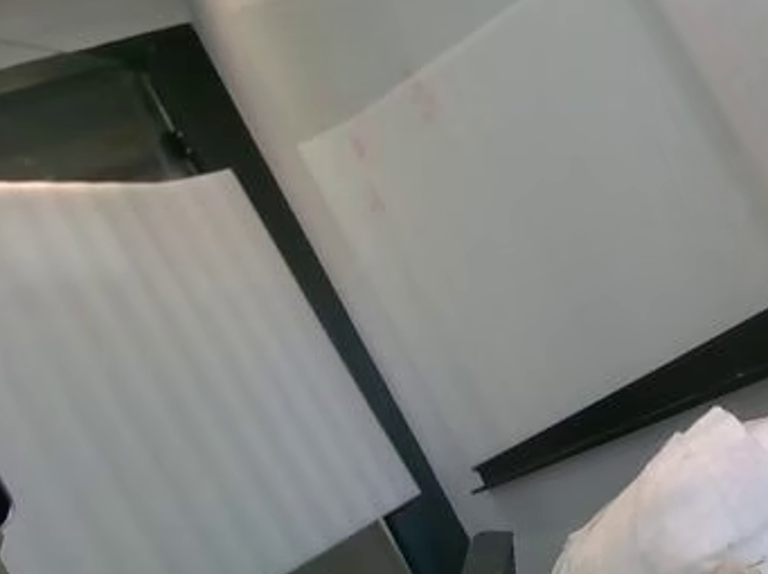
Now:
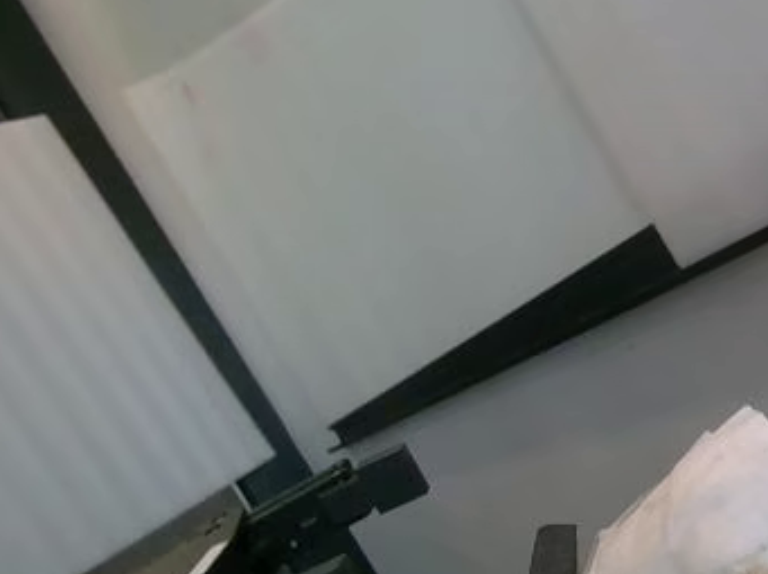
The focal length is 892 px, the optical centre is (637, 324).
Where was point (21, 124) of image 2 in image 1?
[209, 178]
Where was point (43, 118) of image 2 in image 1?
[229, 172]
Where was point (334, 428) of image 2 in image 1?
[478, 470]
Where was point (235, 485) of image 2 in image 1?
[382, 520]
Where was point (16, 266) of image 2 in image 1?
[199, 308]
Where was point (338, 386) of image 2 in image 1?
[485, 429]
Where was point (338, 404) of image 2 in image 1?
[484, 447]
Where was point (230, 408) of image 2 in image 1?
[381, 446]
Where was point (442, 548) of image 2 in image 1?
out of view
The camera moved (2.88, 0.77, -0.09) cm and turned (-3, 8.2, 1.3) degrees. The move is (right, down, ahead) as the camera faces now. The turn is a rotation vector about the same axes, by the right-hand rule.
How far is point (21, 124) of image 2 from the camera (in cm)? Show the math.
Same point in image 1: (209, 178)
Lens distortion: too large to triangulate
Depth ≈ 208.7 cm
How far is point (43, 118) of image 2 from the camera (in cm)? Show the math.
Same point in image 1: (229, 172)
Lens distortion: too large to triangulate
Depth ≈ 214.2 cm
